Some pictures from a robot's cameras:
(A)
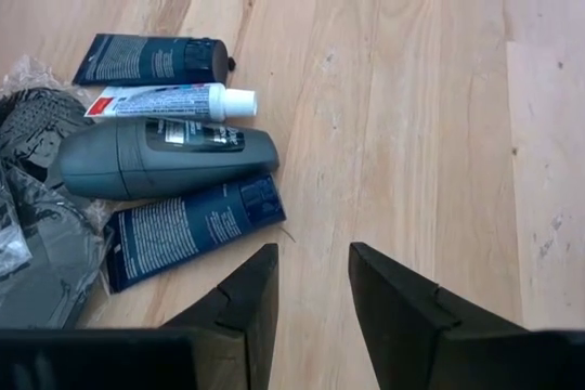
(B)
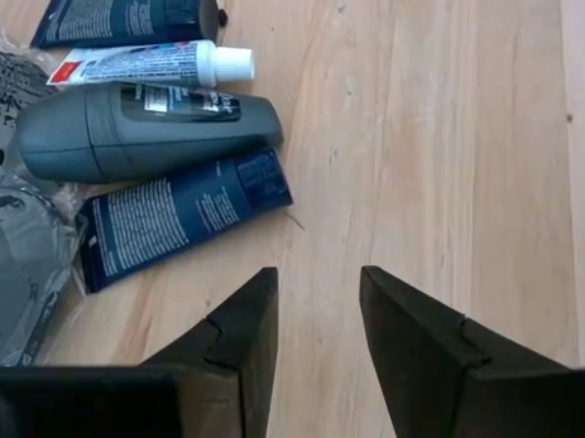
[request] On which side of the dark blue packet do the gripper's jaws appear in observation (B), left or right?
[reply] right
